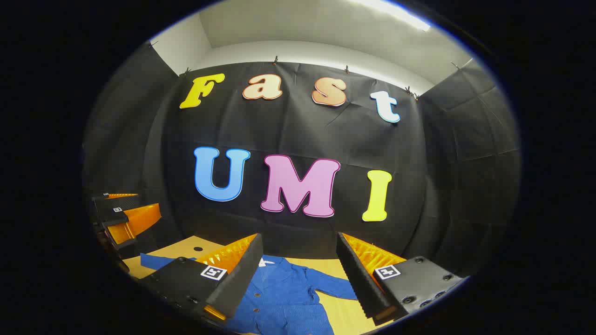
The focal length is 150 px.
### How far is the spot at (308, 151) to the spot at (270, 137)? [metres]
0.087 metres

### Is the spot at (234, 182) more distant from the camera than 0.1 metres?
Yes

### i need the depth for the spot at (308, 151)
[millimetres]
309 millimetres

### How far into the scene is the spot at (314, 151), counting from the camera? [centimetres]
31.0 centimetres

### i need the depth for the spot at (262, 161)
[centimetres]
30.1 centimetres

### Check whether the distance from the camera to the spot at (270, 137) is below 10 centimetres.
No

